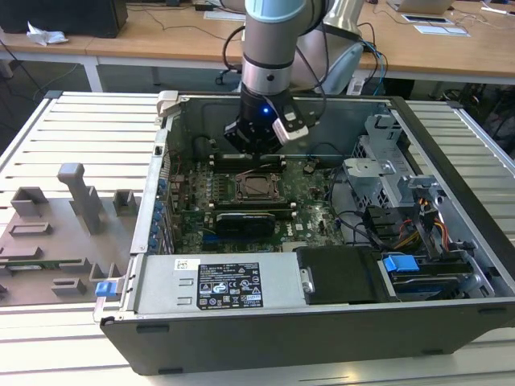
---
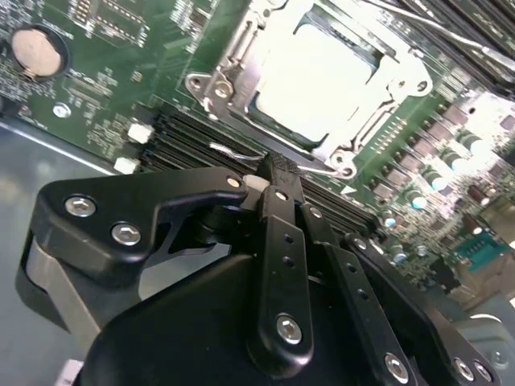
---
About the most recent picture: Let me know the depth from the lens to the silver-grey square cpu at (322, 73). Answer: 14.3 cm
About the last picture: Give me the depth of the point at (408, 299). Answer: 9.7 cm
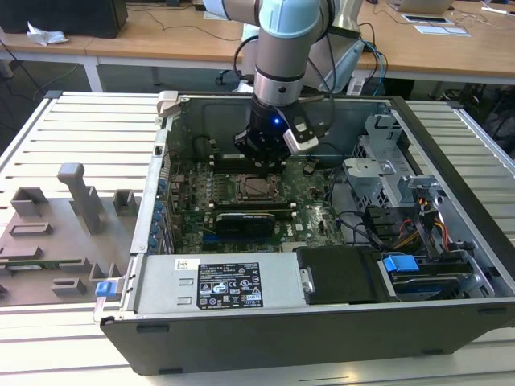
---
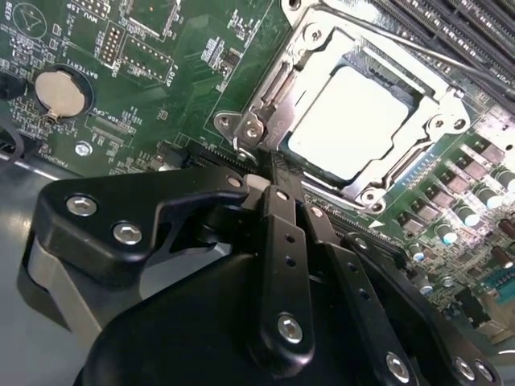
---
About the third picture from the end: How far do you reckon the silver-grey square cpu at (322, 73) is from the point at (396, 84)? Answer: 3.6 cm
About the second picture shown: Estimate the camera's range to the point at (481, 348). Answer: 16.9 cm
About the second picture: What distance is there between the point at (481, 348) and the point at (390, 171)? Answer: 10.6 cm
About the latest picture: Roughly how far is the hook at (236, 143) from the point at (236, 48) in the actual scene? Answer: 4.0 cm
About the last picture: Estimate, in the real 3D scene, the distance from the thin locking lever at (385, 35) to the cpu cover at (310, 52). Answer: 3.0 cm
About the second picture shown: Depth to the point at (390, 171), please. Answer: 17.3 cm
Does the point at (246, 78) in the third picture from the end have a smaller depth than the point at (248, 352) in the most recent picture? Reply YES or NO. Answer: NO
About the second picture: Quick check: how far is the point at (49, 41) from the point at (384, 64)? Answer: 14.7 cm
